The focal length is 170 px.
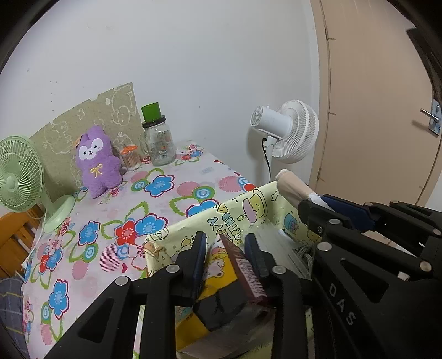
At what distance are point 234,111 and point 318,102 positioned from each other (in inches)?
25.77

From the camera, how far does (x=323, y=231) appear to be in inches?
3.62

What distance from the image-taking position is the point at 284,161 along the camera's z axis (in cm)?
67.1

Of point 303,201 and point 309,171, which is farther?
point 309,171

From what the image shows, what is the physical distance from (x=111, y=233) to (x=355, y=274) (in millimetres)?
384

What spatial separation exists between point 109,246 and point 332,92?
48.42 inches

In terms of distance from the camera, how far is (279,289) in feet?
0.205

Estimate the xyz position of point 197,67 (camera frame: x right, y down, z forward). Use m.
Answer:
(-0.096, -0.463, 0.494)

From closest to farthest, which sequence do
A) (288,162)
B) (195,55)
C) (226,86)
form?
1. (195,55)
2. (226,86)
3. (288,162)

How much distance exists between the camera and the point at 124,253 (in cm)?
25.5

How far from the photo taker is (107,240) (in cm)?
27.8

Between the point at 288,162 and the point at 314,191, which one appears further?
the point at 314,191

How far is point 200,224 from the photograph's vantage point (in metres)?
0.174

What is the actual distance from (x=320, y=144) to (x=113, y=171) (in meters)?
1.205

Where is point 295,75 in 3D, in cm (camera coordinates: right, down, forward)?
(40.7, -65.6, 71.8)

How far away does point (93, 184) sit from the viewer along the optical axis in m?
0.387

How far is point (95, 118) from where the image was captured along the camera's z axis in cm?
40.7
